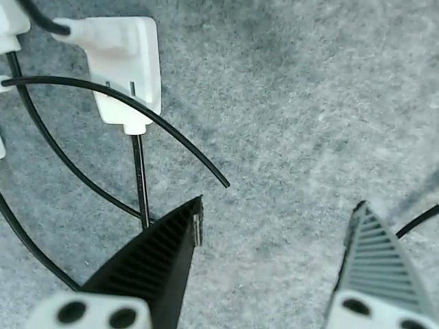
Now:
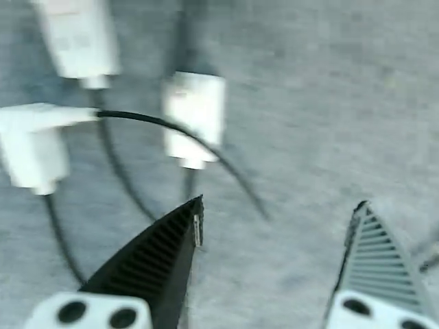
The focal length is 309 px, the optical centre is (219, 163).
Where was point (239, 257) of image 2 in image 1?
hidden
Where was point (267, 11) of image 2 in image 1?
out of view
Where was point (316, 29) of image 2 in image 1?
out of view
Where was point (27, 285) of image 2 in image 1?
out of view
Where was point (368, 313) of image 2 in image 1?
on the gripper
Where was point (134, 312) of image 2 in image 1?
on the gripper
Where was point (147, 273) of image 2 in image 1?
on the gripper
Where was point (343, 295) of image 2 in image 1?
on the gripper
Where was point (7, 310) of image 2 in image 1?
out of view
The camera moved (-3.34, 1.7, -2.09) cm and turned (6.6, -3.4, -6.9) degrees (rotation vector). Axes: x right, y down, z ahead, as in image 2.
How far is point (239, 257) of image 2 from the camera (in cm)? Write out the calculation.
In image 1: hidden, so can't triangulate
Estimated depth: about 23.0 cm
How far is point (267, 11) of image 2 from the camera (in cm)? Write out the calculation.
In image 1: out of view, so can't triangulate
Estimated depth: about 19.7 cm
